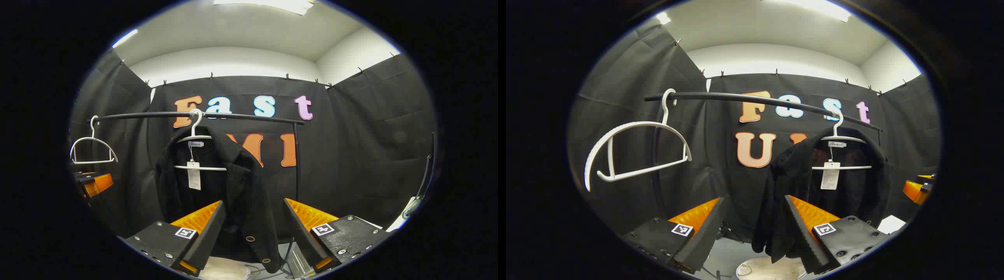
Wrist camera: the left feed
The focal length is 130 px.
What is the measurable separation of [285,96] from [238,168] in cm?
119.1

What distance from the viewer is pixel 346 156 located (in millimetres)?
1079

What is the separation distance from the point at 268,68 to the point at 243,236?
1816mm

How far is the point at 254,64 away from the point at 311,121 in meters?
1.124

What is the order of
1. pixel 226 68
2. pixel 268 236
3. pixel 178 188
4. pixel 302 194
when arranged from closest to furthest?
pixel 268 236 → pixel 178 188 → pixel 302 194 → pixel 226 68

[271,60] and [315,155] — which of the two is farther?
[271,60]

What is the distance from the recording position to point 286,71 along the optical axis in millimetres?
1410

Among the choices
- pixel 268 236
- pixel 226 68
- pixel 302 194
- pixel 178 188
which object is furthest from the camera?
pixel 226 68

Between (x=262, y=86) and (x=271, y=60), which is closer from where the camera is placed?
(x=262, y=86)

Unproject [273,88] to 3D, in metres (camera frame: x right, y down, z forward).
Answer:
(0.253, -0.679, 1.212)

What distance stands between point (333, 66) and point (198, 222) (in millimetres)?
2579

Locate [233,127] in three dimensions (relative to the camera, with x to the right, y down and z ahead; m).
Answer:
(-0.152, -0.163, 1.086)

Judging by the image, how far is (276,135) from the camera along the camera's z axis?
1110mm

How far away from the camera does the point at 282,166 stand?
1069mm

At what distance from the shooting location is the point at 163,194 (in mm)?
311

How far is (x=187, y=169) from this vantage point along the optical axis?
358 millimetres

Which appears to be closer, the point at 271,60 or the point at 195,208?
the point at 195,208

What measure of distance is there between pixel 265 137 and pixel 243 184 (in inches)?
34.41

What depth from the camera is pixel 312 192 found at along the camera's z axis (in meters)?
1.065

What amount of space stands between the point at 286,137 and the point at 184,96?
118.0 cm

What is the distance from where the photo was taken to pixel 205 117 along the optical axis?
1.278 ft

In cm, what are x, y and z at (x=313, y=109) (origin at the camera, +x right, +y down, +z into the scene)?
(70.2, -43.3, 121.8)

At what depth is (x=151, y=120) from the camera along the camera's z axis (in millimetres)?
997
